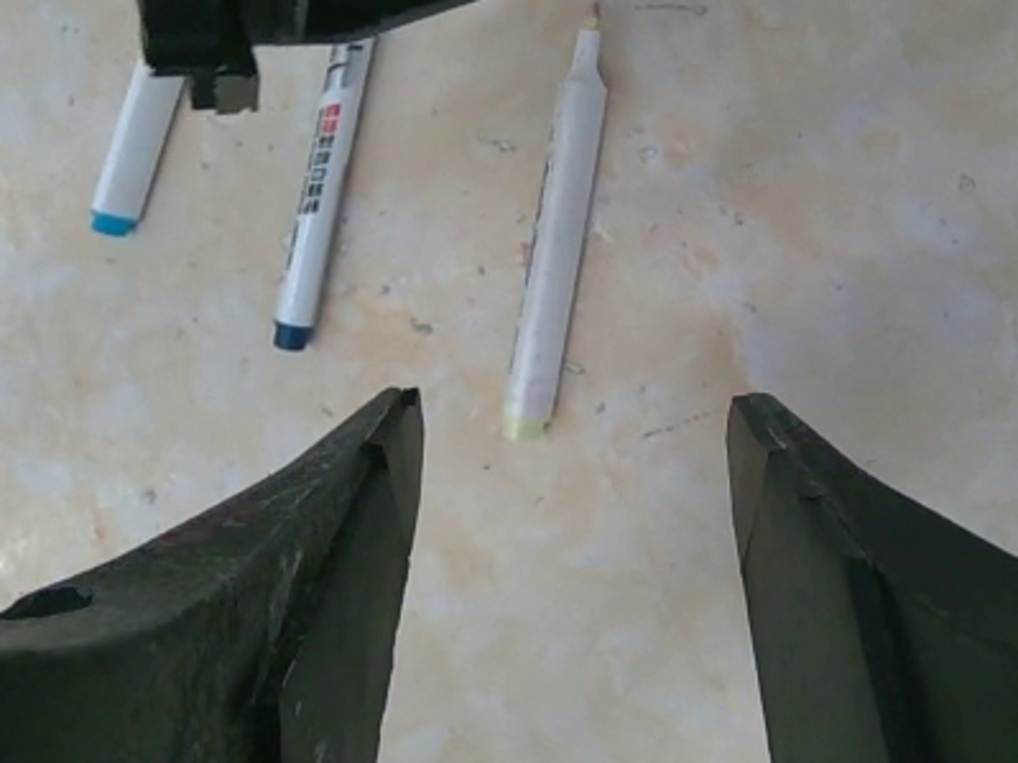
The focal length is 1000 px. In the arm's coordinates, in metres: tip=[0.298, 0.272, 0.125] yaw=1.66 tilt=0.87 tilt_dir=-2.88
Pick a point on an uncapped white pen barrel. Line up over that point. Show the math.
Uncapped white pen barrel: at (554, 223)
Going straight down, the gripper lands at: (669, 340)
Error right in the image ≈ -0.028 m
Error up in the image ≈ 0.030 m
Image right, in the arm's axes = (cos(yaw), sin(yaw)) = (cos(1.66), sin(1.66)) = (-0.089, 0.996)
Image up, in the arm's axes = (-sin(yaw), cos(yaw)) = (-0.996, -0.089)
Move = error right * image right + error up * image up = -0.028 * (-0.089, 0.996) + 0.030 * (-0.996, -0.089) = (-0.027, -0.031) m
New position = tip + move = (0.298, 0.272) + (-0.027, -0.031) = (0.271, 0.241) m
Length of the move = sqrt((-0.027)^2 + (-0.031)^2) = 0.041 m
Already lined up (within 0.02 m)? 0.041 >= 0.02, so no
